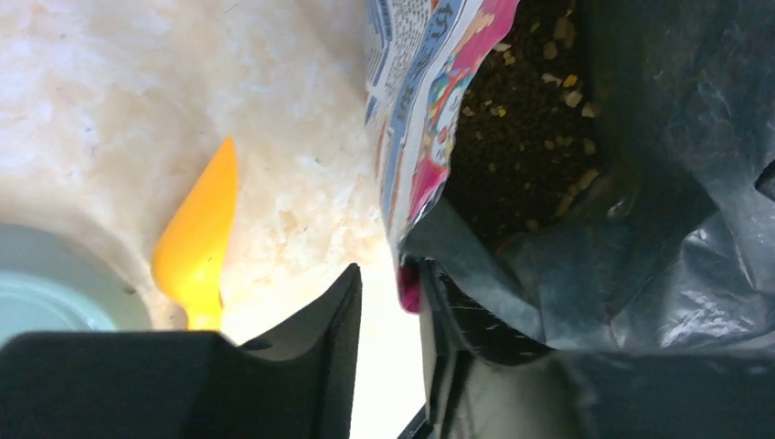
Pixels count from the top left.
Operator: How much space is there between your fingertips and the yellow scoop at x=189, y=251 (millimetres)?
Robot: 157
